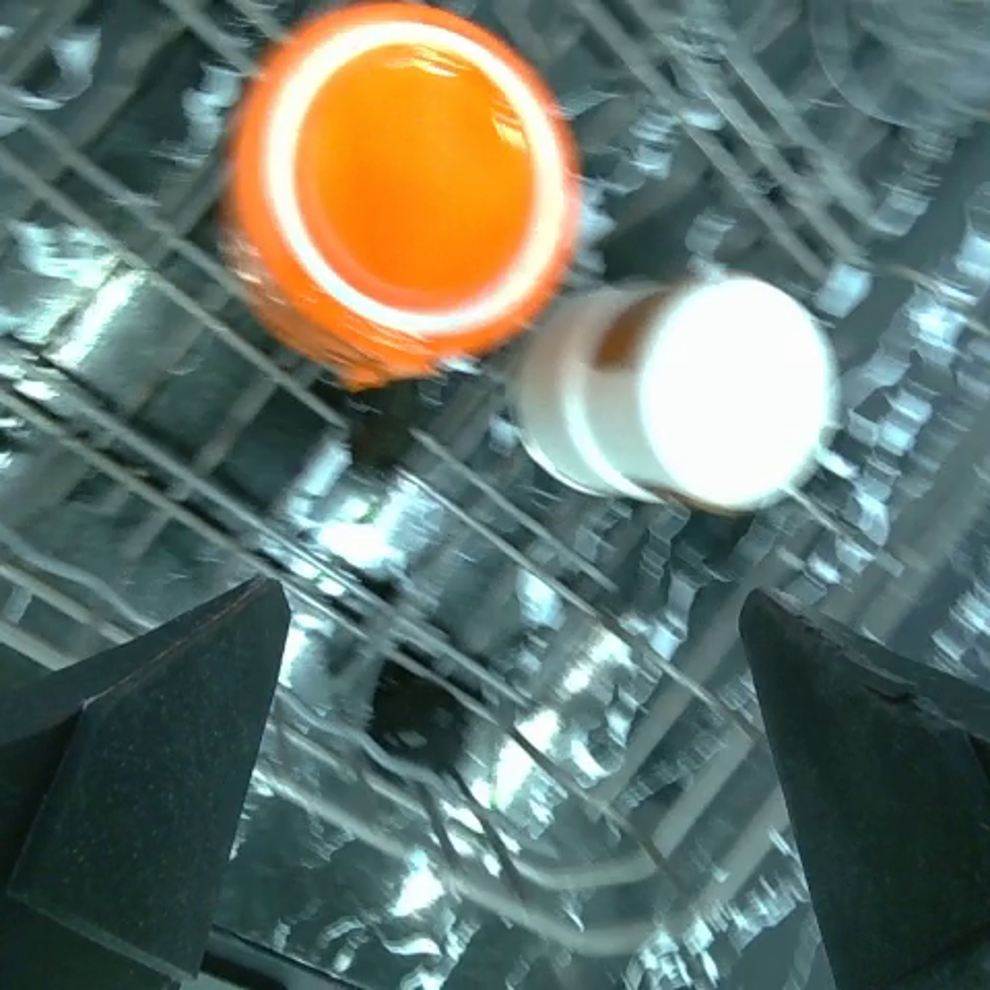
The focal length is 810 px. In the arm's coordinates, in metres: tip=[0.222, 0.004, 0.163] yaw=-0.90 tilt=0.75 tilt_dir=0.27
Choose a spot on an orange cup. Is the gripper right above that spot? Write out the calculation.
Orange cup: pixel (405, 184)
Spot straight below the gripper: (371, 479)
Error right in the image ~ -0.007 m (measured parallel to the ground, though from here the point appears right of the landing spot)
Error up in the image ~ 0.085 m
Image right, in the arm's axes = (cos(yaw), sin(yaw)) = (cos(-0.90), sin(-0.90)) = (0.622, -0.783)
Image up, in the arm's axes = (-sin(yaw), cos(yaw)) = (0.783, 0.622)
Move = error right * image right + error up * image up = -0.007 * (0.622, -0.783) + 0.085 * (0.783, 0.622) = (0.062, 0.058) m
Target = tip + move = (0.222, 0.004) + (0.062, 0.058) = (0.284, 0.062) m
Length of the move = sqrt(0.062**2 + 0.058**2) = 0.085 m
Lined up (within 0.02 m)? 0.085 >= 0.02, so no
